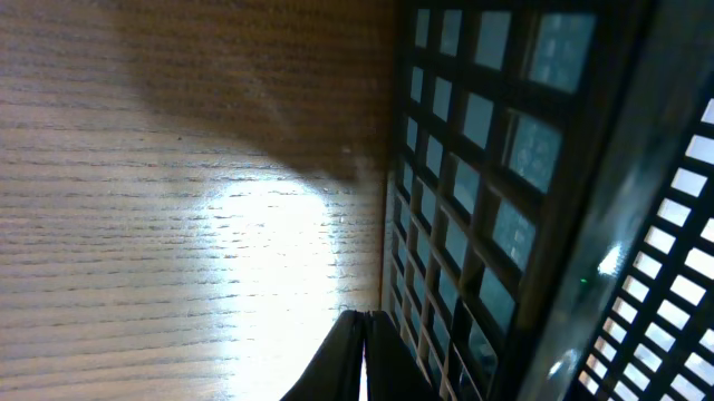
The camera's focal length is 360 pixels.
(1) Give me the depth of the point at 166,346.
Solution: approximately 0.134 m
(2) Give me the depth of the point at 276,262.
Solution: approximately 0.128 m
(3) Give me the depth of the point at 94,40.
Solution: approximately 0.086 m
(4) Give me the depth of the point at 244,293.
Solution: approximately 0.131 m
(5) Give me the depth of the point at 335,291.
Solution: approximately 0.141 m
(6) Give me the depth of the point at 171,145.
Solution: approximately 0.101 m
